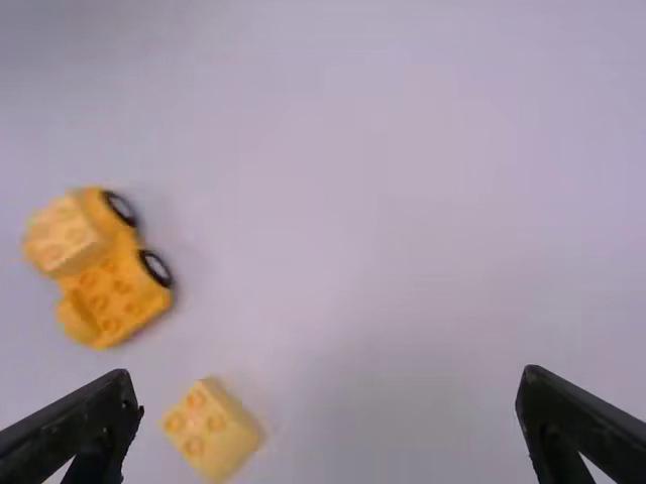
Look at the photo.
What is the remaining forward travel for the fingers to reach the yellow car at pixel x=82, y=241? Report lengths in centimeters.
Answer:
12.5 cm
Which way is the yellow car at pixel x=82, y=241, left or right of the gripper jaws?
Answer:
left
